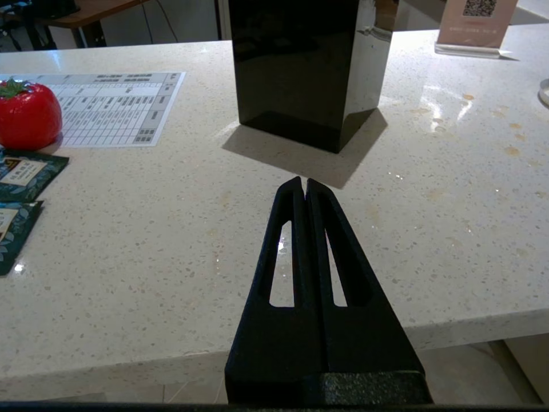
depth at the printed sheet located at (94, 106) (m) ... 0.491
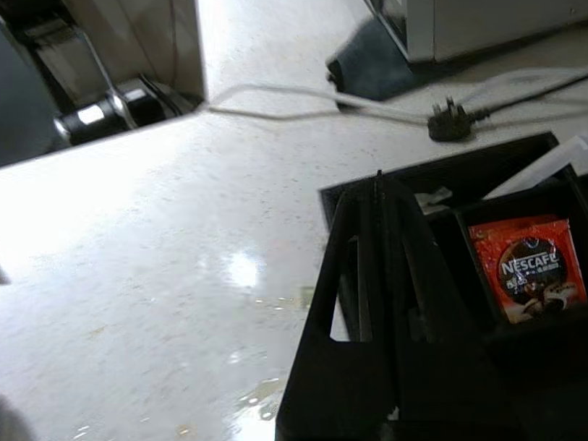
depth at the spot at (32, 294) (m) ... 0.431
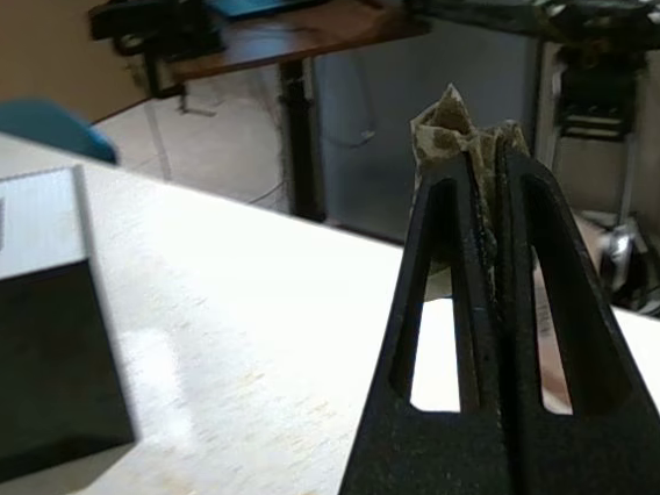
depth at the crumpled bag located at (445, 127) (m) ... 0.130
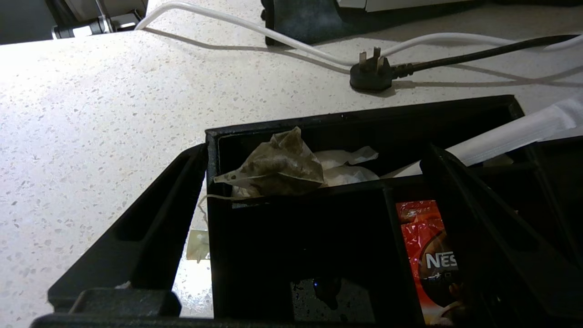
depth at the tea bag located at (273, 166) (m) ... 0.122
